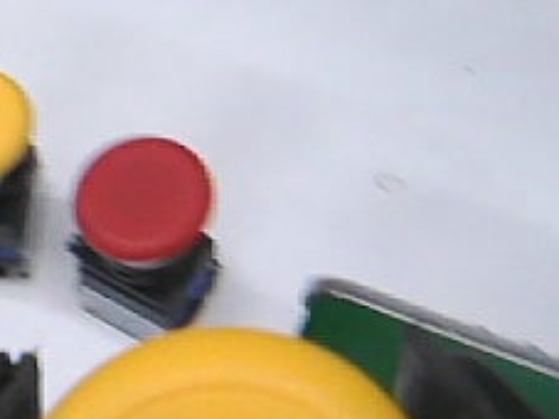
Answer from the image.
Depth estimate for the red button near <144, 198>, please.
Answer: Approximately 329 mm
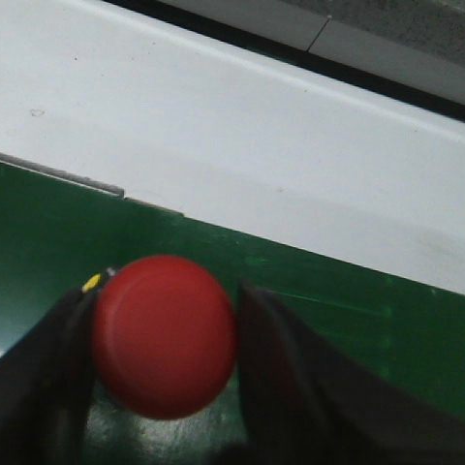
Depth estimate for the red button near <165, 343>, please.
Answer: Approximately 111 mm
